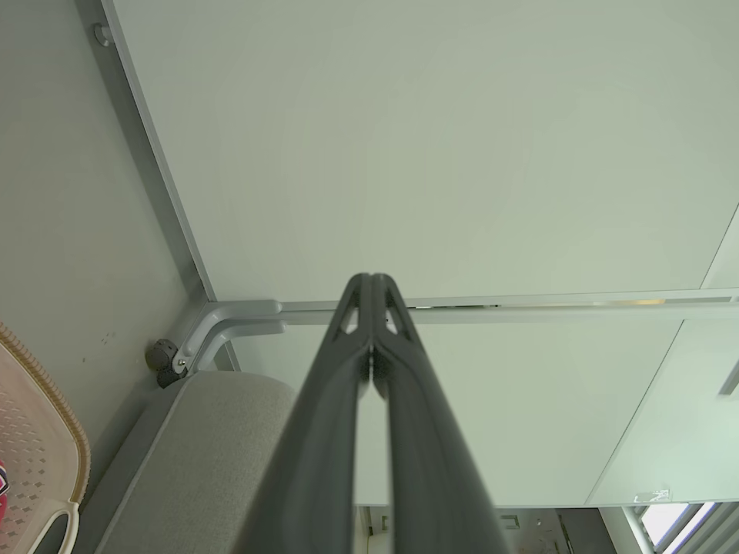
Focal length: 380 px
Input: Estimate, in the real 3D scene, the distance from the surface at (118,287) to the surface at (142,441). Give it in cm. Digits only.
Output: 28.3
Input: Please report the distance between the lens and the surface at (118,287). Give it in cm. Digits only.
Output: 69.5
Input: Compare the surface at (487,332) with the surface at (106,235): which one is closer to the camera?
Output: surface at (106,235)
